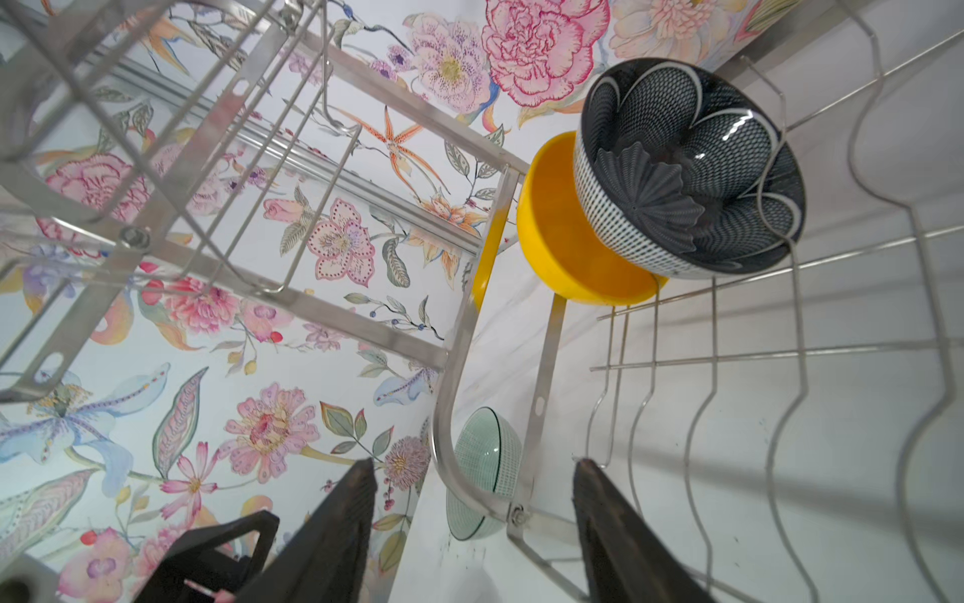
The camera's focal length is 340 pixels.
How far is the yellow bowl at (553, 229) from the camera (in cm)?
19.3
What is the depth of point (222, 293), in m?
0.612
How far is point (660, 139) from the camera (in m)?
0.203
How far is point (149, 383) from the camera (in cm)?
55.2
